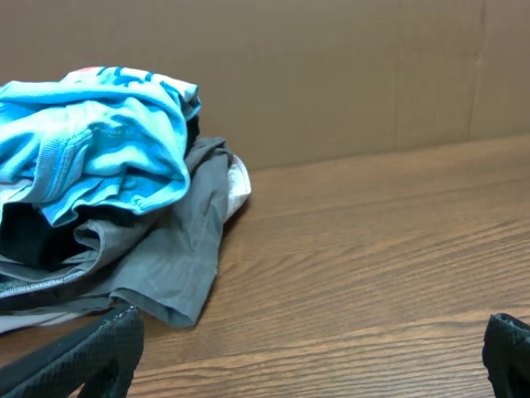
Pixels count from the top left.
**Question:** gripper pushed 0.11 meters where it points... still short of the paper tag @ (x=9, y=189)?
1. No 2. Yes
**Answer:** 2

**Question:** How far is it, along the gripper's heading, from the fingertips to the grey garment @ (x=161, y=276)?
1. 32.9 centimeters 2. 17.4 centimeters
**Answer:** 2

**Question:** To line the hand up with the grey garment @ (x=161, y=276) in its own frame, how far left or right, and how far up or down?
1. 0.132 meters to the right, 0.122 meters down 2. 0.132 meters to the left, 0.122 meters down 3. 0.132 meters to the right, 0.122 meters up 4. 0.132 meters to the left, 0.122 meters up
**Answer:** 2

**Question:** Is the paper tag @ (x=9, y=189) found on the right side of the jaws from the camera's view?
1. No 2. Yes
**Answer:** 1

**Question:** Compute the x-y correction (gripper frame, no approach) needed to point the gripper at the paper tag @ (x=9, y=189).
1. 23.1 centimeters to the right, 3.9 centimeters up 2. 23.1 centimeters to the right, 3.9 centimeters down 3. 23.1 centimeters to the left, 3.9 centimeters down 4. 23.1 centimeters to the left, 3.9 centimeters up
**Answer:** 3

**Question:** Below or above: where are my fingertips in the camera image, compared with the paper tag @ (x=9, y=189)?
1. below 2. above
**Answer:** 1

